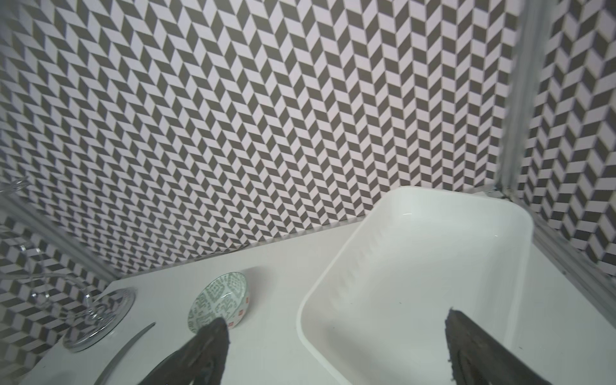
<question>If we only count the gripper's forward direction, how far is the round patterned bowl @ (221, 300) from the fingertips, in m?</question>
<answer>~0.248m</answer>
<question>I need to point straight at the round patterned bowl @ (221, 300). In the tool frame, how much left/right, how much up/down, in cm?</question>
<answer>21.1cm left, then 28.6cm down</answer>
